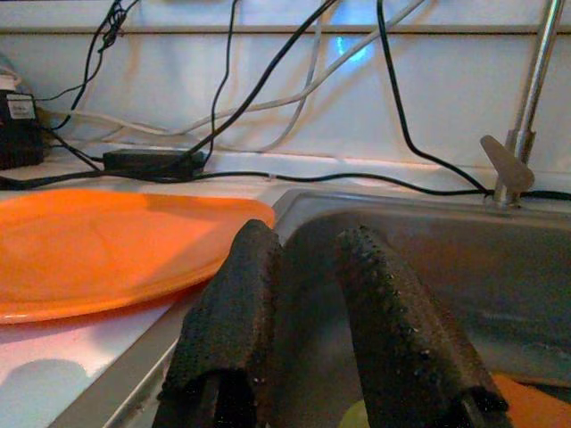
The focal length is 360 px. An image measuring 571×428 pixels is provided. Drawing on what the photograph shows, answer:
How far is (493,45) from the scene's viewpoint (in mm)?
428

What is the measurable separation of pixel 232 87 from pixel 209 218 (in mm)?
253

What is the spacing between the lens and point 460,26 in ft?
1.36

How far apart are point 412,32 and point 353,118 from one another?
123mm

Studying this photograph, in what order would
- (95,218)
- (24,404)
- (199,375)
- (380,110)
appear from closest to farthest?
(199,375) → (24,404) → (95,218) → (380,110)

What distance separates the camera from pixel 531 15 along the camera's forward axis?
394 millimetres

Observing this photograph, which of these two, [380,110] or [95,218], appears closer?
[95,218]

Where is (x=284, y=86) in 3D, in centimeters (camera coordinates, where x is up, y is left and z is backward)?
(16.8, 0.2, -49.0)

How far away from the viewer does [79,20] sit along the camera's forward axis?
0.51 m

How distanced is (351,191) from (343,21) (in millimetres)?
210

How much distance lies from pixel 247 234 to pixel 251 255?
13mm

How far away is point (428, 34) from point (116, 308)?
0.45 m

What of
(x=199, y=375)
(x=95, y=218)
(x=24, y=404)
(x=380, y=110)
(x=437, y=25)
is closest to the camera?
(x=199, y=375)

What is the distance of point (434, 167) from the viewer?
1.560 feet

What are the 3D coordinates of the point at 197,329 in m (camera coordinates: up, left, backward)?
(-0.021, 0.015, -0.062)

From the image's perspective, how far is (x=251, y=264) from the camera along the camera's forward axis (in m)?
0.07

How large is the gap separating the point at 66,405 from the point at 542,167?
546 millimetres

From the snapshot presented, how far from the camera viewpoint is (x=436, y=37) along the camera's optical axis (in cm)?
43.8

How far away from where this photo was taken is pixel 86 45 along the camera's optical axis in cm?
54.3

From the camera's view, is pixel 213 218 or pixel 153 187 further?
pixel 153 187

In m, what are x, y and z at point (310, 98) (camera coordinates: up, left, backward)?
(0.152, -0.034, -0.491)

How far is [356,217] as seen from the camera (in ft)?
1.34

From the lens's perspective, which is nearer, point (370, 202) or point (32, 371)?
point (32, 371)
